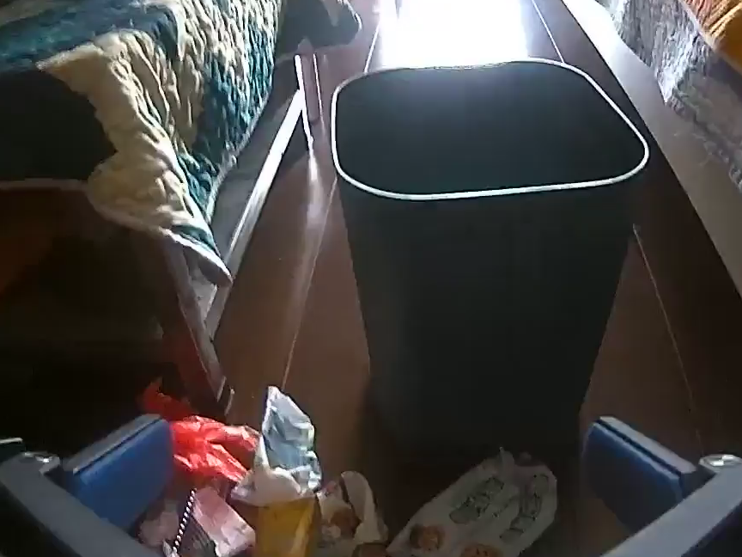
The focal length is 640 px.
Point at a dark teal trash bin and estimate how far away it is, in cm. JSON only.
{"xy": [513, 297], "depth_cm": 41.5}
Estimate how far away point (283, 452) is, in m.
0.497
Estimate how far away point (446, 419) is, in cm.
50.9
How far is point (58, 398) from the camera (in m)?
0.598
